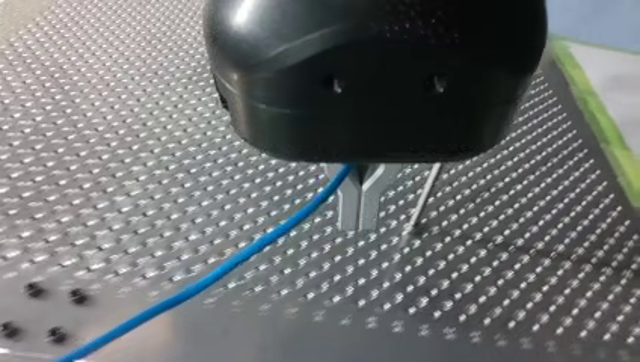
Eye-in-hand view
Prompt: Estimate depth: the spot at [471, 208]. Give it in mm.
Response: 451 millimetres.

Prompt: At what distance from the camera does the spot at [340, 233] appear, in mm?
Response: 400 millimetres.

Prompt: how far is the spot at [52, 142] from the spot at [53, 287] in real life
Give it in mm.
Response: 169 millimetres.

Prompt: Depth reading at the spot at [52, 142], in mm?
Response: 428 millimetres.

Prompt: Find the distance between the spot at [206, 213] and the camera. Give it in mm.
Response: 392 millimetres.

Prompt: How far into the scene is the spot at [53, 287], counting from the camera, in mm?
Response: 320 millimetres.

